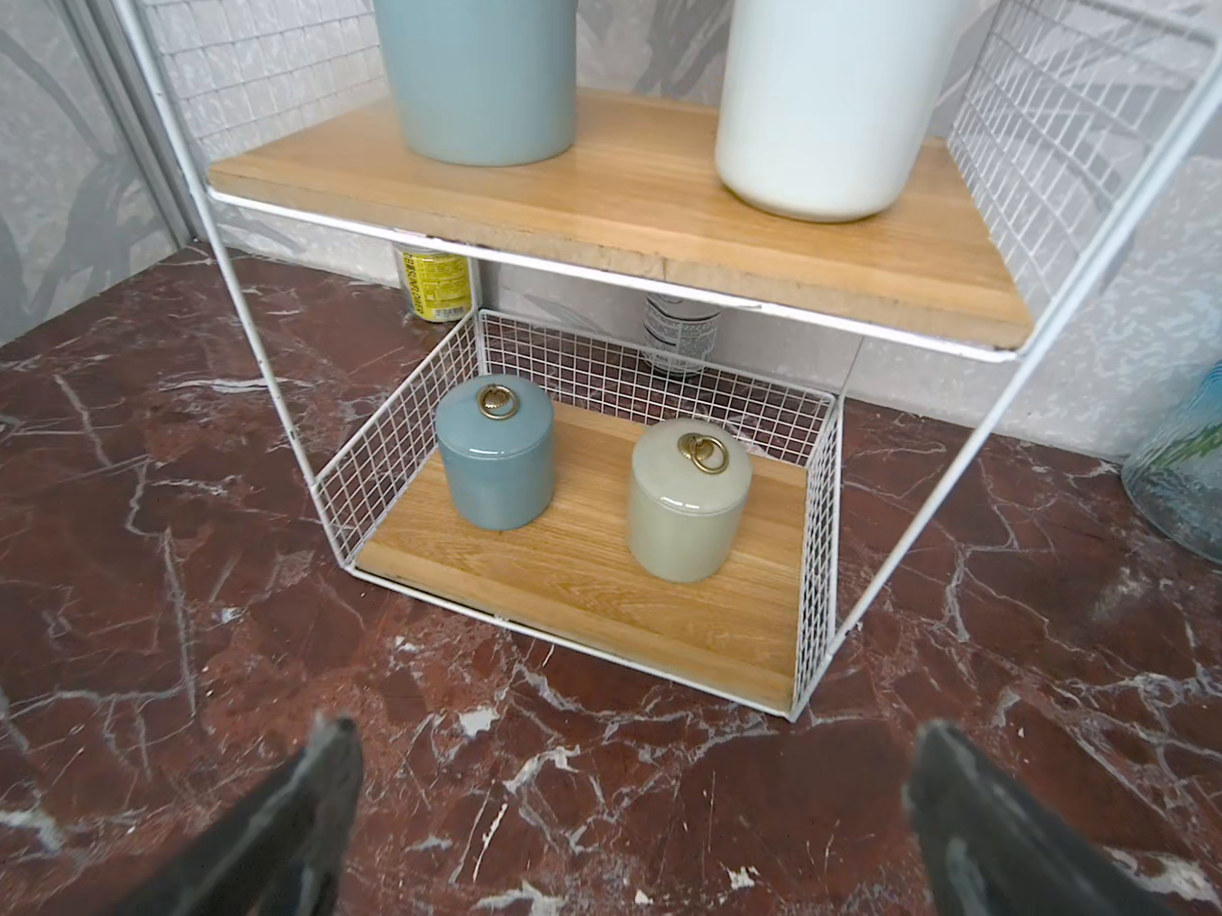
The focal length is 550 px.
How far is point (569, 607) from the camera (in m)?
0.358
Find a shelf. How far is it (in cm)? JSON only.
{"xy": [631, 188], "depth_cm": 22.3}
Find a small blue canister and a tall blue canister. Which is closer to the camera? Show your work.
Small blue canister: at (494, 458), depth ≈ 34.3 cm
Tall blue canister: at (481, 43), depth ≈ 20.8 cm
Compare the depths: 20.8 < 34.3
Answer: tall blue canister
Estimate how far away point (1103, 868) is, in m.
0.063
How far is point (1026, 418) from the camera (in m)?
0.555
